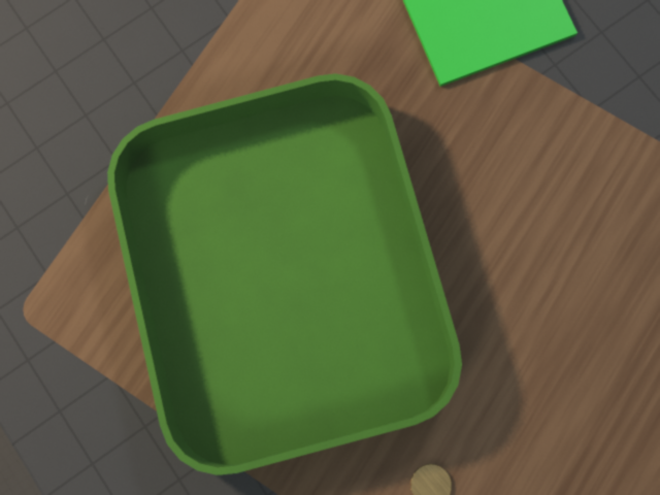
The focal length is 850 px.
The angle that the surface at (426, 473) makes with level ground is 0°.
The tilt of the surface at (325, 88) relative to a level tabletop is 90°.
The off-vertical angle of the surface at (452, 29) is 90°.
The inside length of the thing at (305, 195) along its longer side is 18.7 cm.
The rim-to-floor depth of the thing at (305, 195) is 2.3 cm.
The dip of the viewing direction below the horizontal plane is 78°.
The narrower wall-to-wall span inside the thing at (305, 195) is 15.1 cm.
